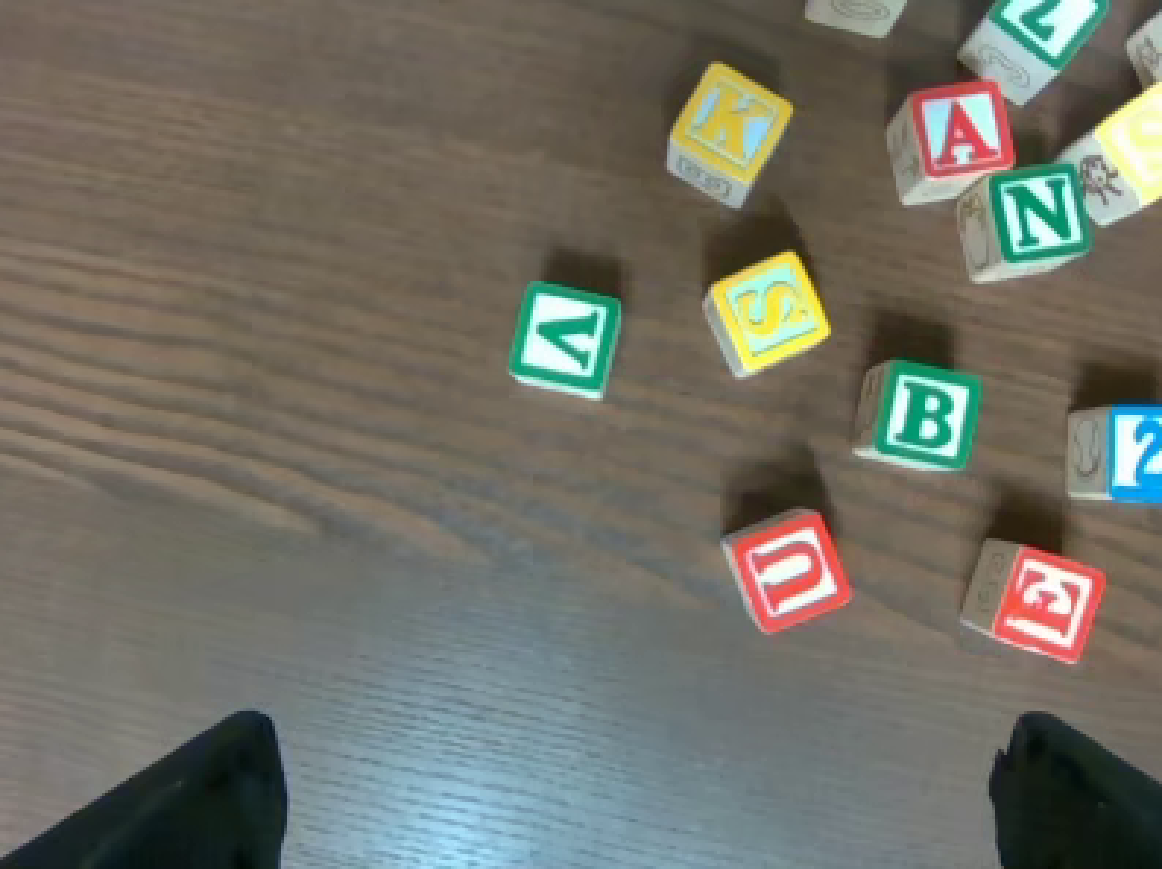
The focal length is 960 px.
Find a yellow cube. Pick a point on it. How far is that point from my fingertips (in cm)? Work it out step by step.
Where the fingertips would meet: pixel (624, 770), depth ≈ 9.5 cm
Yellow cube: pixel (765, 314), depth ≈ 29.8 cm
Ahead = object depth - fingertip depth = 29.8 - 9.5 = 20.3 cm
Right of the fingertips ≈ 4.2 cm
Down from the fingertips ≈ -7.1 cm
Total distance = sqrt(ahead^2 + right^2 + down^2) = sqrt(20.3^2 + 4.2^2 + (-7.1)^2) = 21.9 cm
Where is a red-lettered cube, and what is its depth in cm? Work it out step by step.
Position in the image: (780, 551)
Edge pixels: (769, 522), (807, 620)
Size in the image = sqrt((807 - 769)^2 + (620 - 522)^2) = 105 px
Real size ≈ 3.3 cm
Depth = focal length * real size / size in the image = 960 * 3.3 / 105 = 30.2 cm
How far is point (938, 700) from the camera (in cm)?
32.3
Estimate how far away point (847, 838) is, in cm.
32.1
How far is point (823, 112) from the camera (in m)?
0.331
